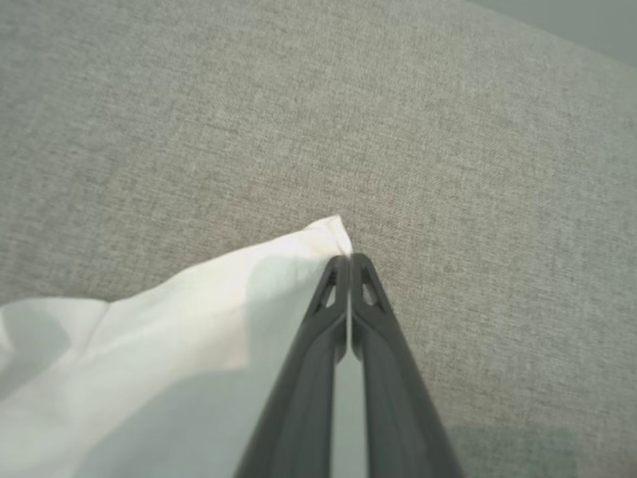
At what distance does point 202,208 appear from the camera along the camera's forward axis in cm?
10.9

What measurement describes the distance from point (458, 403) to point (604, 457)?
2.39 inches

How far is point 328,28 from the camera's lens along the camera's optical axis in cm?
13.6

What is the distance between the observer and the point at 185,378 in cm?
9.9

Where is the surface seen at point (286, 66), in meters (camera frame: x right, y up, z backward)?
(-0.013, 0.067, -0.127)

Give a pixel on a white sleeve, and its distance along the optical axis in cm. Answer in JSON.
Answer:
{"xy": [177, 345], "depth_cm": 10.0}

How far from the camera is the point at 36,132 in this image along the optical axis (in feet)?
0.36

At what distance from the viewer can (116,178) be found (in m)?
0.11

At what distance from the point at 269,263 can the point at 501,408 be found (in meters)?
0.09

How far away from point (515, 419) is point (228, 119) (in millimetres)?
144

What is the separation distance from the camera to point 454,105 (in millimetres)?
133

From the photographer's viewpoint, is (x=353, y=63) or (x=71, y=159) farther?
(x=353, y=63)

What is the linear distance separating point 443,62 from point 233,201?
0.11 meters

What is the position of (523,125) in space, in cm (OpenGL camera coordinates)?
(8.8, 4.9, -13.5)

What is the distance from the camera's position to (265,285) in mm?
104

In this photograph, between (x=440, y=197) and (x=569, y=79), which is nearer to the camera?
(x=440, y=197)

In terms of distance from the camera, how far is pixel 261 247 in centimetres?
10.8
